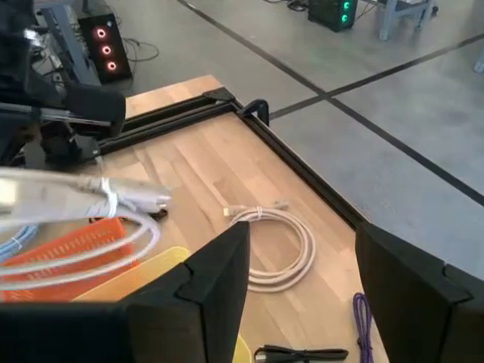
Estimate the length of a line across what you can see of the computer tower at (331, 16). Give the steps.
Actual span ~ 48.7 cm
Opposite edges: (309, 16), (354, 16)
Span in pixels = 354 - 309 = 45 px
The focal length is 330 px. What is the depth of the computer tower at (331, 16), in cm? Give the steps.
Distance = focal length * actual span / span in pixels = 330 * 48.7 / 45 = 357.1 cm
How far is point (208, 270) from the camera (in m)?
0.070
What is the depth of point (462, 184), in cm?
181.4
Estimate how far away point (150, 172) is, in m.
0.632
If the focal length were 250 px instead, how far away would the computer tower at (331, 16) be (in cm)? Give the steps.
Distance = focal length * actual span / span in pixels = 250 * 48.7 / 45 = 270.6 cm
